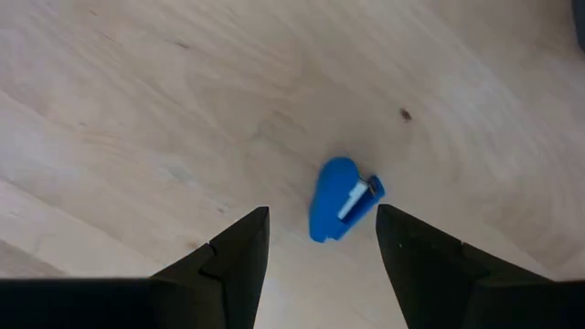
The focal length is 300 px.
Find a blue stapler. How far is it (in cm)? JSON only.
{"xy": [348, 195], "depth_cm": 12.8}
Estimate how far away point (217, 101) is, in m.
0.132
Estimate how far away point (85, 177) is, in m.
0.154
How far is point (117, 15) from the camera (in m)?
0.120
